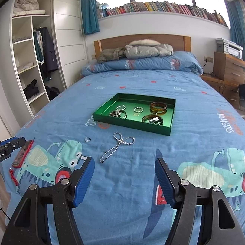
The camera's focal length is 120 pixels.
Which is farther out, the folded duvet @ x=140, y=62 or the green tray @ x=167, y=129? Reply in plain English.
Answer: Between the folded duvet @ x=140, y=62 and the green tray @ x=167, y=129, the one lying at greater depth is the folded duvet.
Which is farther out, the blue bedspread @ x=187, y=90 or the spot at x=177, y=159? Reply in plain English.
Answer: Between the blue bedspread @ x=187, y=90 and the spot at x=177, y=159, the one lying at greater depth is the blue bedspread @ x=187, y=90.
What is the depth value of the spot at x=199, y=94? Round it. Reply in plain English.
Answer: The spot at x=199, y=94 has a depth from the camera of 61 cm.
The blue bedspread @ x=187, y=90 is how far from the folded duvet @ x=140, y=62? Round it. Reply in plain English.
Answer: The Euclidean distance from the folded duvet @ x=140, y=62 to the blue bedspread @ x=187, y=90 measures 79 cm.
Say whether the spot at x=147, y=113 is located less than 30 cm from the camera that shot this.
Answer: no
